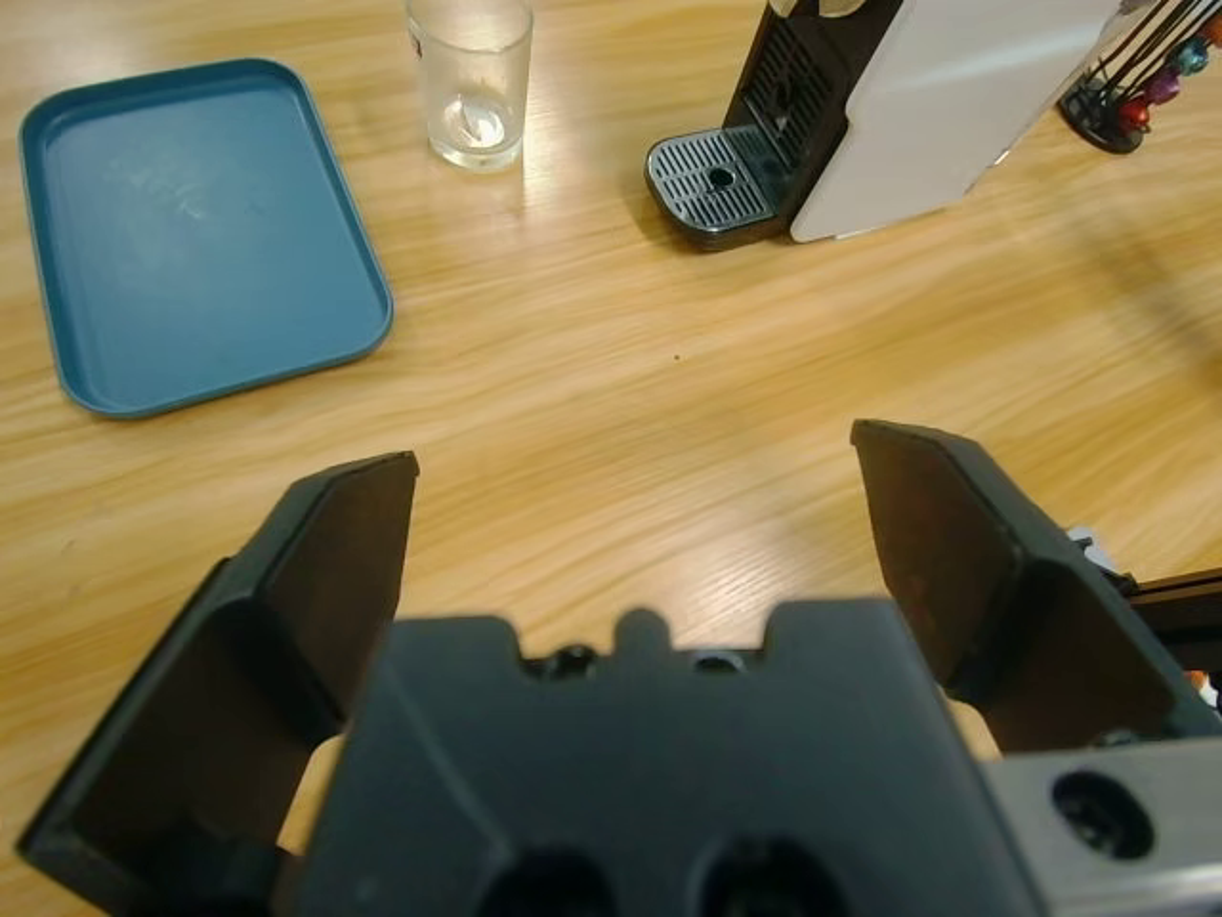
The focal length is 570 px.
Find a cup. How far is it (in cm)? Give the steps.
Location: (472, 81)
Opposite edges: (422, 85), (527, 85)
Size in pixels = 527 - 422 = 105 px
True size ≈ 6.4 cm
Depth = focal length * true size / size in pixels = 570 * 6.4 / 105 = 34.7 cm
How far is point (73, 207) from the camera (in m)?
0.328
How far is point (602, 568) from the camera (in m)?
0.325
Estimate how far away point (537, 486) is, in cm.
33.2
